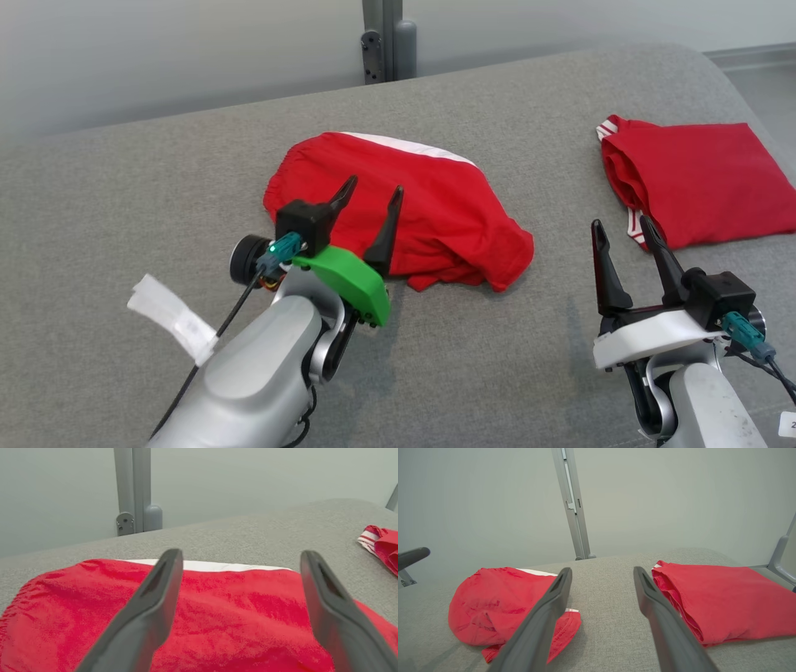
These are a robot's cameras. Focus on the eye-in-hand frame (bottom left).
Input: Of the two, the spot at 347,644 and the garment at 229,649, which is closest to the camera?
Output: The spot at 347,644.
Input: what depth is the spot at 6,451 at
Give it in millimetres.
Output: Approx. 501 millimetres.
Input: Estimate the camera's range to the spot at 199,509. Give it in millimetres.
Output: Approx. 755 millimetres.
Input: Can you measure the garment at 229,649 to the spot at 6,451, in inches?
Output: Approx. 20.5 inches.
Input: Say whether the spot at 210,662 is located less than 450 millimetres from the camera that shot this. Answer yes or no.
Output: Yes.
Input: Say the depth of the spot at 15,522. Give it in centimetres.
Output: Approx. 57.7 centimetres.
